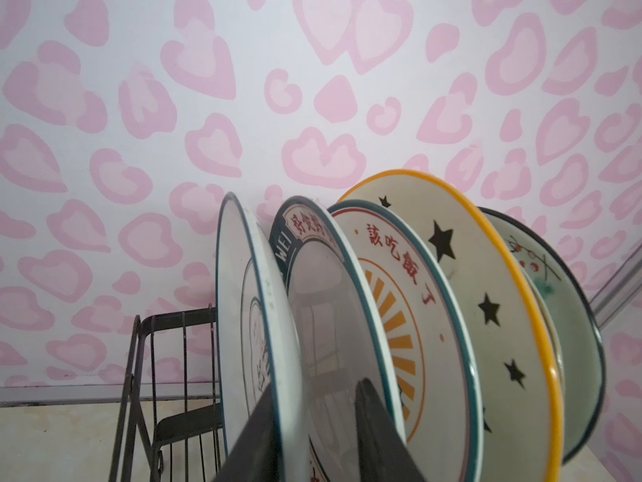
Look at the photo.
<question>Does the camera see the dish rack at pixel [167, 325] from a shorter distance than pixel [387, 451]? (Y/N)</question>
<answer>N.</answer>
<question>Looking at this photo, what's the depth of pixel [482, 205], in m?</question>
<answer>I'd estimate 0.392 m.</answer>
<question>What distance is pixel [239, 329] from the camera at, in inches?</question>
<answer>Estimated at 7.2 in.</answer>
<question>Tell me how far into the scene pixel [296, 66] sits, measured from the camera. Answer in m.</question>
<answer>Around 0.272 m.</answer>
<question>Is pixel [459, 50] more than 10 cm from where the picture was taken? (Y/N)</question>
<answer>Y.</answer>
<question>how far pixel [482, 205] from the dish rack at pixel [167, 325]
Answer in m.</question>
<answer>Around 0.418 m, point to point.</answer>
